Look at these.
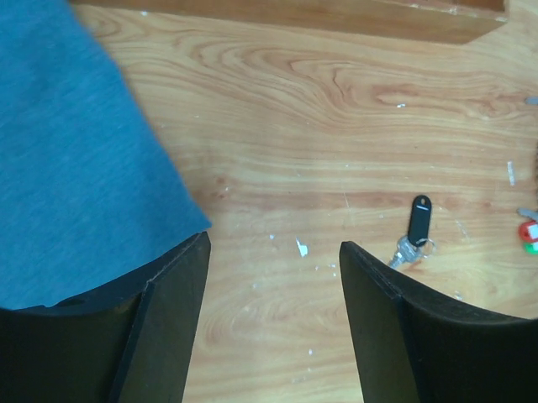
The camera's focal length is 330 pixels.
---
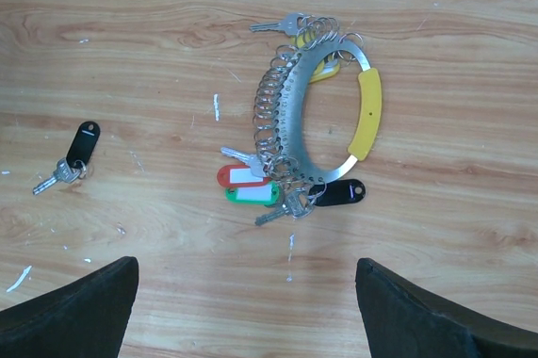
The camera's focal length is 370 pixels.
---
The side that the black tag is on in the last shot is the left.
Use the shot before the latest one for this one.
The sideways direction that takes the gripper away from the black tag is left.
